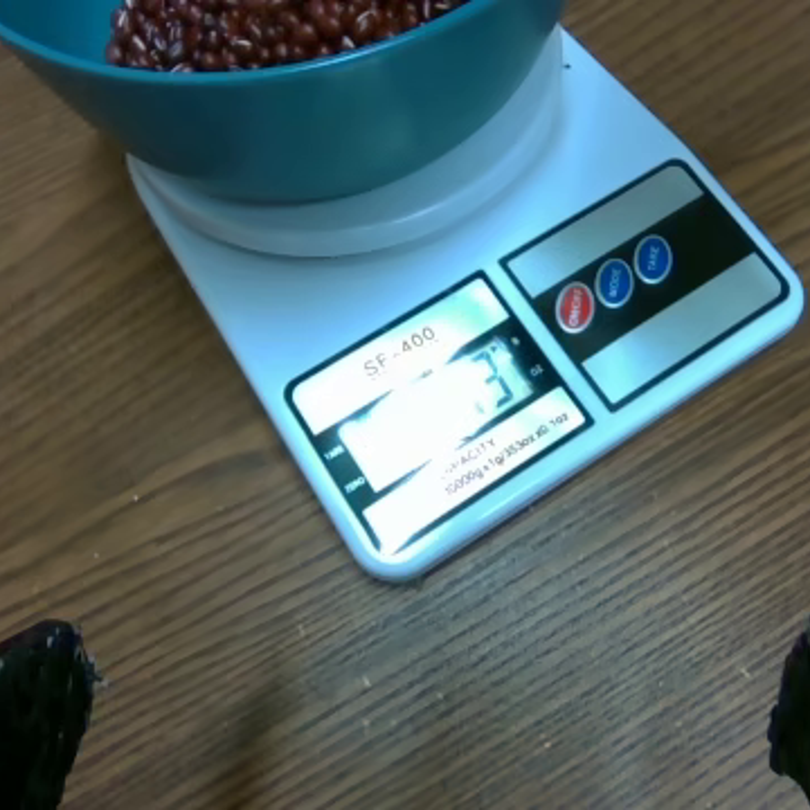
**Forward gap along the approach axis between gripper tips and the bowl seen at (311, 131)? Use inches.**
about 3.9 inches

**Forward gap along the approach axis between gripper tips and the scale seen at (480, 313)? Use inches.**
about 5.1 inches

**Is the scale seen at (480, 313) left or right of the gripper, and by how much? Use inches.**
right: 0.4 inches

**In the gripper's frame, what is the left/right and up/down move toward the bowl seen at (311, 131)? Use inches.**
left: 1.1 inches, up: 2.2 inches

